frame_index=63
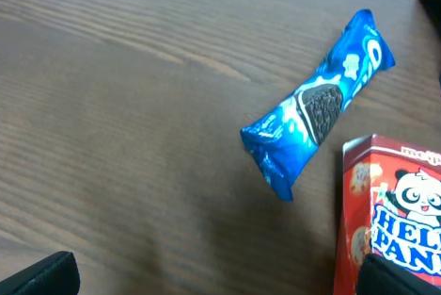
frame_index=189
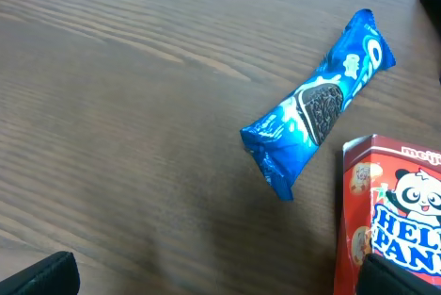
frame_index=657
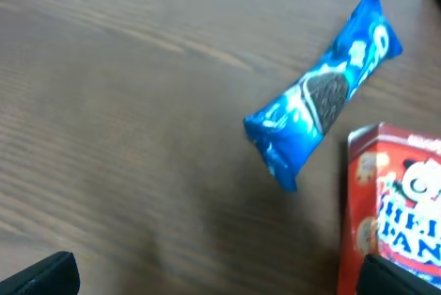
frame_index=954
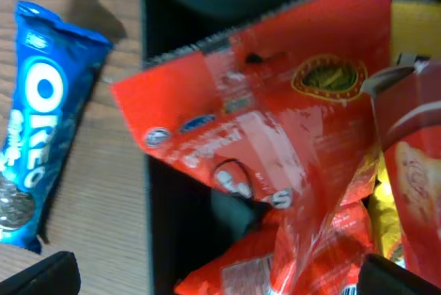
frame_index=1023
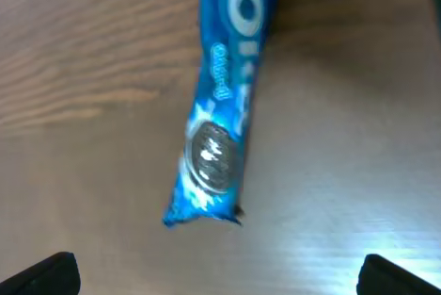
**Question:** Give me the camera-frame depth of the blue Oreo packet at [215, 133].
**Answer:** 0.181m, roughly.

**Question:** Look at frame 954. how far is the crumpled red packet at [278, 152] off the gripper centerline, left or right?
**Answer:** Around 0.022m right.

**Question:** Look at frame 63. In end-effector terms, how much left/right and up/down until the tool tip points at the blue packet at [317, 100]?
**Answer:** 0.067m right and 0.020m up, then it's aligned.

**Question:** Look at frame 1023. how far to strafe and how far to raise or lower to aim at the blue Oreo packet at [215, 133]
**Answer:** Shift 0.001m right and 0.007m up.

